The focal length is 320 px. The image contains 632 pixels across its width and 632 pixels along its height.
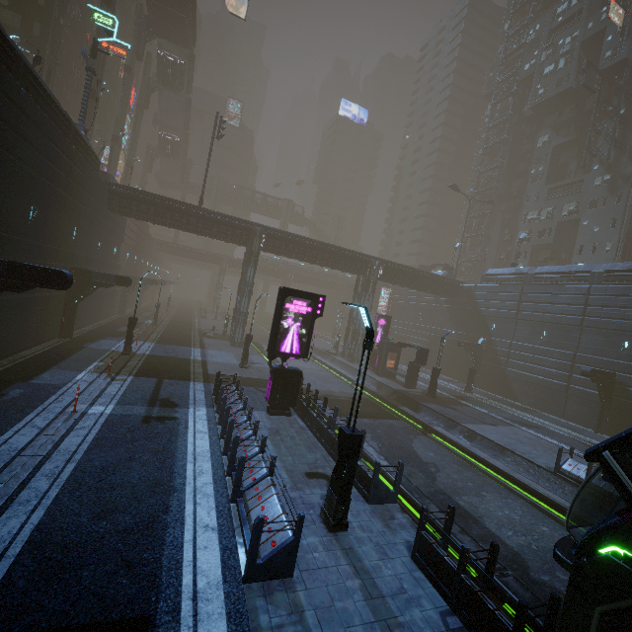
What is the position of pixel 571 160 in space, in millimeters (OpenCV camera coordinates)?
(37361, -22764, 46250)

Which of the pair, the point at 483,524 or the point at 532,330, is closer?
the point at 483,524

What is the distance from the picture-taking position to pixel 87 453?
909 centimetres

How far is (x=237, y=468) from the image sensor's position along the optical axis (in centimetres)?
809

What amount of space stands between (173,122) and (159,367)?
55.2 m

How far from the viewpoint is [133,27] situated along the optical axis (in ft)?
132

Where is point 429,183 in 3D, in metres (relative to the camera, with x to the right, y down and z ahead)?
(26.12, -30.68, 73.00)

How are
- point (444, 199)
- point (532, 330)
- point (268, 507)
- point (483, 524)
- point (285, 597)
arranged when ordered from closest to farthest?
point (285, 597) < point (268, 507) < point (483, 524) < point (532, 330) < point (444, 199)

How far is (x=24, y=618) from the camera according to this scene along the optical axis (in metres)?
4.71

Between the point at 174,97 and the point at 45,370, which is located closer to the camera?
the point at 45,370

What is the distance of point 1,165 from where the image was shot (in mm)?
12523

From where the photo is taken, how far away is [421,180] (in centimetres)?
7594

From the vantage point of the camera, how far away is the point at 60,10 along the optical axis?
108 feet

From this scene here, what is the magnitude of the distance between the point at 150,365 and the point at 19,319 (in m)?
6.69

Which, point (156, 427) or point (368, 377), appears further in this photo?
point (368, 377)

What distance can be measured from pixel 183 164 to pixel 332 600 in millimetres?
73764

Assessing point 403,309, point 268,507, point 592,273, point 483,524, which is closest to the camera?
point 268,507

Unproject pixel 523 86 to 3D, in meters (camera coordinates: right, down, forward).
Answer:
(34.35, -37.94, 52.22)

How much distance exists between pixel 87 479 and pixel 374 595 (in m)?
7.31

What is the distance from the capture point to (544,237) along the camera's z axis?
4625 centimetres

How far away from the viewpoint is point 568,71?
145 feet

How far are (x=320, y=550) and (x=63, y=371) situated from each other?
49.0ft

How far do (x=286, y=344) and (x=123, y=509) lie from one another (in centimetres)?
892
